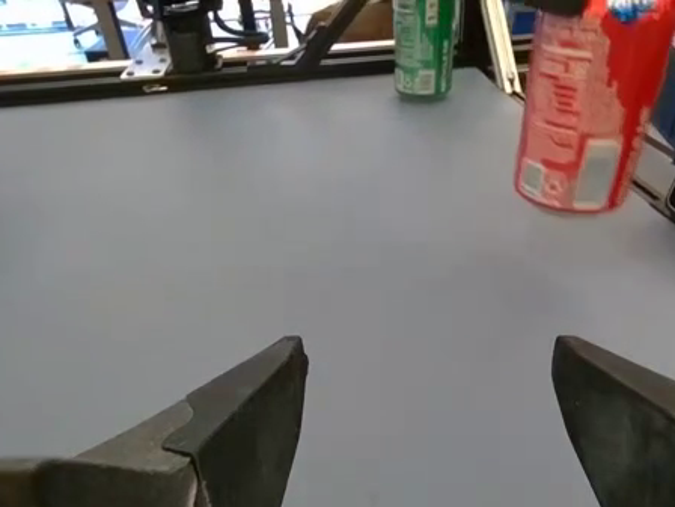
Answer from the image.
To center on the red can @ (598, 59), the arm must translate right.
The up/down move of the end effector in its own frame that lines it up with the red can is 7.4 cm up.
